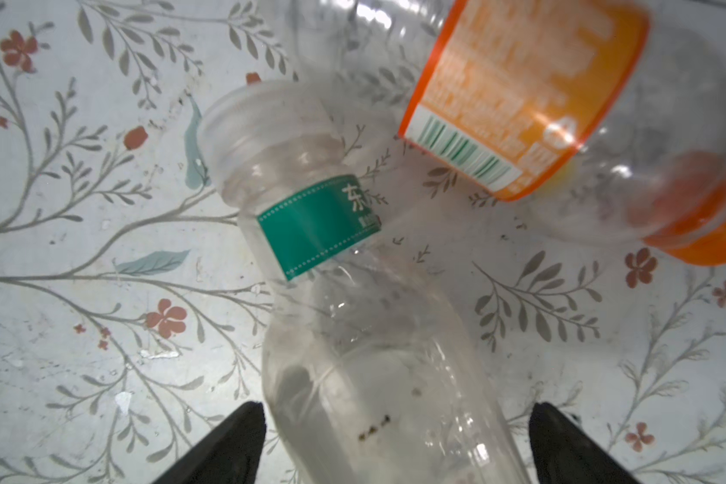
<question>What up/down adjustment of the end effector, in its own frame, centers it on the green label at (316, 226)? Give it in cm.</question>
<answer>up: 5.7</answer>
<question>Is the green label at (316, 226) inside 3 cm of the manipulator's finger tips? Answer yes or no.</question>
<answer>No</answer>
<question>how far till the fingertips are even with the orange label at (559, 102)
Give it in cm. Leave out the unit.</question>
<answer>1.0</answer>
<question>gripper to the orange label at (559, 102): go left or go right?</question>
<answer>right</answer>
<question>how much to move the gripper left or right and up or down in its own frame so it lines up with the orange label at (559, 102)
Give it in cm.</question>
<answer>right: 3.7; up: 8.6</answer>
